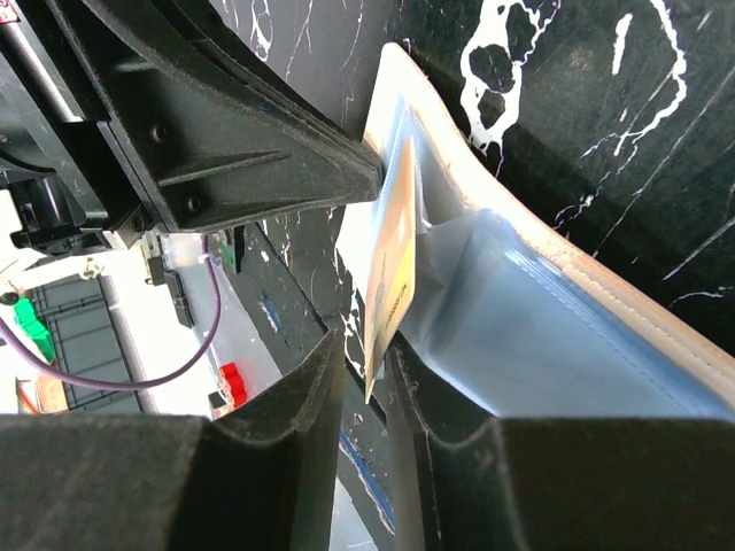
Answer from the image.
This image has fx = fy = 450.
Question: So is pixel (4, 302) further from the camera than 60 cm, would you say? Answer in JSON.
Answer: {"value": true}

Question: Which one's further back, pixel (701, 92) or pixel (236, 249)? Answer in JSON.
Answer: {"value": "pixel (236, 249)"}

Question: Tell me the distance between the camera and pixel (68, 403). Use cm. Answer in JSON.
Answer: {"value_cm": 219.5}

Question: What is the depth value of pixel (517, 118), in cm? Answer in JSON.
Answer: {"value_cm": 12.1}

Question: How far would I have to move to get from pixel (701, 92) to pixel (236, 249) in a straight line, in cm? Answer in JSON.
Answer: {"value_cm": 36.0}

Question: please estimate depth for pixel (418, 444)
Use cm. Answer in JSON.
Answer: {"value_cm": 6.1}

Question: distance camera pixel (186, 43)
Use cm. Answer in JSON.
Answer: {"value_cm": 14.1}

